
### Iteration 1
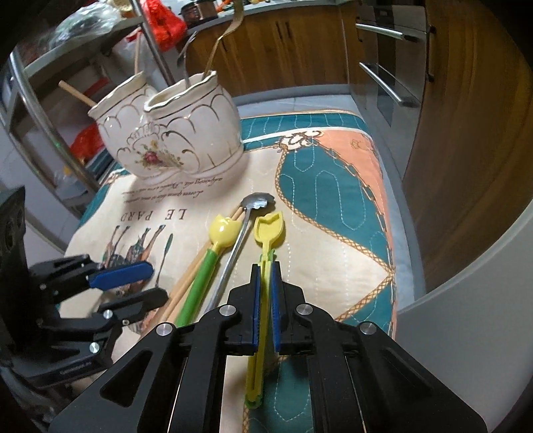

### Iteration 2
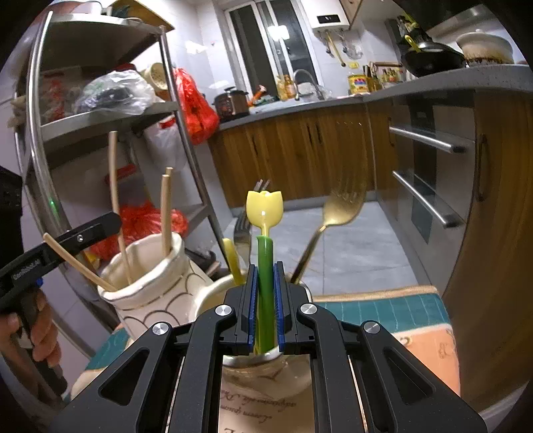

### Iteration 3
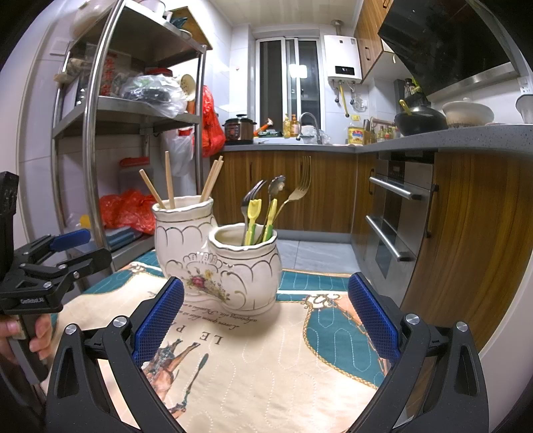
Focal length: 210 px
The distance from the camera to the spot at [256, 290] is 217 mm.
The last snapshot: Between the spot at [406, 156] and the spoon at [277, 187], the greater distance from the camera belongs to the spot at [406, 156].
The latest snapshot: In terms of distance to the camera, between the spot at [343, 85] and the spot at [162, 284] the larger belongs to the spot at [343, 85].
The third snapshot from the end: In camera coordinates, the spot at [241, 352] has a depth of 67 mm.
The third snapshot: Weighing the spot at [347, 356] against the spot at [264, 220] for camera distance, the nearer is the spot at [347, 356].
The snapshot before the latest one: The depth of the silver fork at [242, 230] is 154 mm.
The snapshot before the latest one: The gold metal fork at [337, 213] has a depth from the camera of 113 mm.
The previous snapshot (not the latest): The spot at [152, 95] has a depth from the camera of 454 mm.
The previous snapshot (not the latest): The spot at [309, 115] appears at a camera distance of 1229 mm.
